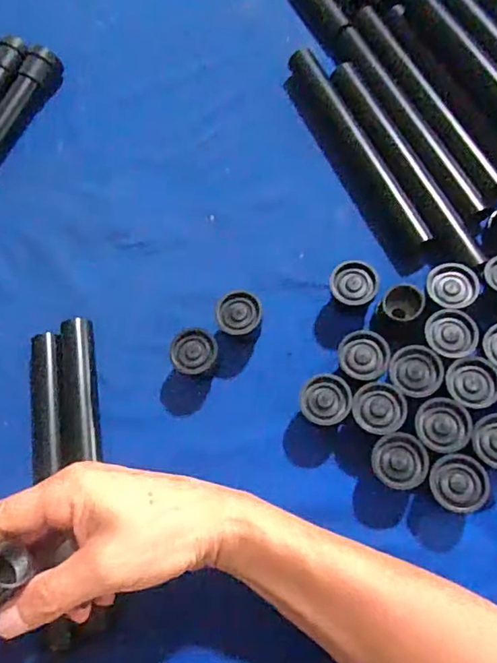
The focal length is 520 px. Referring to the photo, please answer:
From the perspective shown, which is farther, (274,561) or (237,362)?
(237,362)

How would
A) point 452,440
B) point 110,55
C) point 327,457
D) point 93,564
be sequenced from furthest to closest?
1. point 110,55
2. point 327,457
3. point 452,440
4. point 93,564

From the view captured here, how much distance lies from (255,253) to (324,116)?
138 millimetres

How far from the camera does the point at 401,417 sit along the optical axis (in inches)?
13.72

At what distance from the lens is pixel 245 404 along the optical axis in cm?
39.9

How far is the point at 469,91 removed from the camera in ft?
1.412

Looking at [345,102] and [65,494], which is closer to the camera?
[65,494]

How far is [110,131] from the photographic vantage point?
0.504 m

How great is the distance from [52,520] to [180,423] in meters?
0.133

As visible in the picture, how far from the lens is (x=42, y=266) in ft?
1.505

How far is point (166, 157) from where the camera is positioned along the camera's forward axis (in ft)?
1.601

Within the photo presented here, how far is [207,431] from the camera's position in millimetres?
394

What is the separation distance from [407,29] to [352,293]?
257 mm

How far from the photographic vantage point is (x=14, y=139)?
19.88 inches

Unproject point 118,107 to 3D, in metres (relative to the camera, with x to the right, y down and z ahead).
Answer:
(-0.127, -0.218, 0.510)

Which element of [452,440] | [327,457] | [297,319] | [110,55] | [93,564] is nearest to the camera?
[93,564]

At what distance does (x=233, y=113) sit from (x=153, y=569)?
0.400 m

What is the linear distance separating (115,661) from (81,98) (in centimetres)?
48.7

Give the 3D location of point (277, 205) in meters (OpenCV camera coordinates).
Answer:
(0.025, -0.110, 0.455)

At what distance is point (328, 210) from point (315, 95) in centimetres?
11.0

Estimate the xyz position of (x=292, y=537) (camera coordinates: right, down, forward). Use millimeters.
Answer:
(25, 116, 295)

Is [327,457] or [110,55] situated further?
[110,55]

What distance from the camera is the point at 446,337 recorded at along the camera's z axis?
0.362 metres
